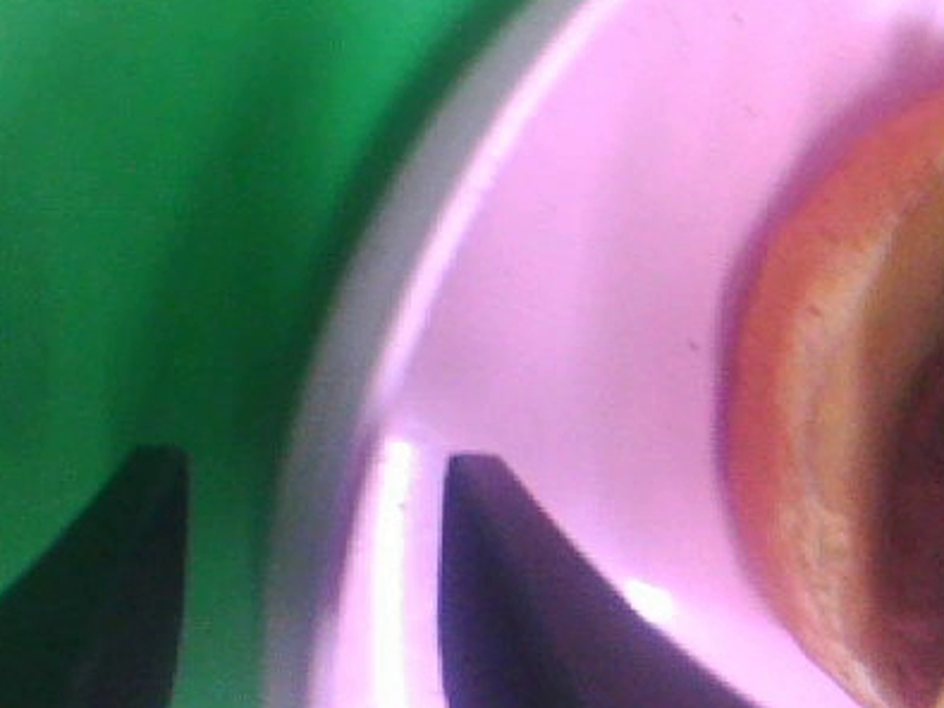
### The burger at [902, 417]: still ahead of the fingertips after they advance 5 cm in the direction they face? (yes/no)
no

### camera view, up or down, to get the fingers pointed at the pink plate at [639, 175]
up

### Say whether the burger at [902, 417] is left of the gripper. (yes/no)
no

